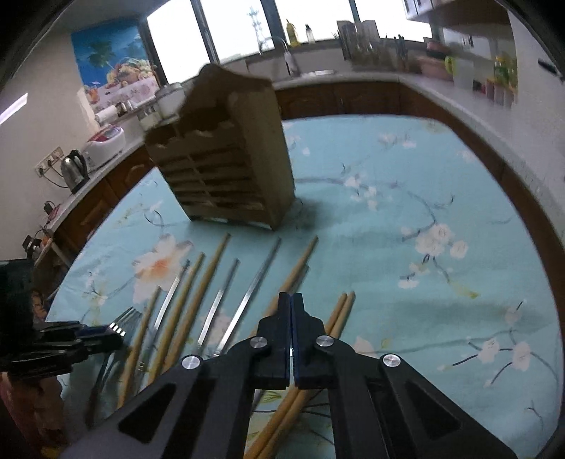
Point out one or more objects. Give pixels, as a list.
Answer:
- kettle (75,170)
- fork (122,327)

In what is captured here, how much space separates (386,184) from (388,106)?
3.195ft

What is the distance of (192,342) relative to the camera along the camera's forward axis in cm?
15.1

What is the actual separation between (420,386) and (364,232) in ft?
0.49

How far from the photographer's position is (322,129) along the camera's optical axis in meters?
0.38

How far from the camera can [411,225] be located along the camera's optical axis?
17.6 cm

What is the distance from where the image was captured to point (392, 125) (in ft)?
1.13

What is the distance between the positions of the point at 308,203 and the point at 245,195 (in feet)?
0.23

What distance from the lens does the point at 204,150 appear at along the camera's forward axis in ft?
0.55

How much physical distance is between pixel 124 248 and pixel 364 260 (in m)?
0.34

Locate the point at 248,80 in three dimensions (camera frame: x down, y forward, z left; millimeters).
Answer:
(-150, 158, 35)

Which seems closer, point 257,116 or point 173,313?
point 257,116

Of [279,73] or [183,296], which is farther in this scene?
[279,73]

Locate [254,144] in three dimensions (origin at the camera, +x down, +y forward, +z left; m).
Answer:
(-0.077, 0.158, 0.025)

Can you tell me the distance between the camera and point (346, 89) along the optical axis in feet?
2.83

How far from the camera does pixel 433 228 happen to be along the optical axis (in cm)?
16.7

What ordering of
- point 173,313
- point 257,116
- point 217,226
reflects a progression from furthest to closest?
point 217,226, point 173,313, point 257,116

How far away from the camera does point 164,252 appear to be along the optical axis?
0.779 ft
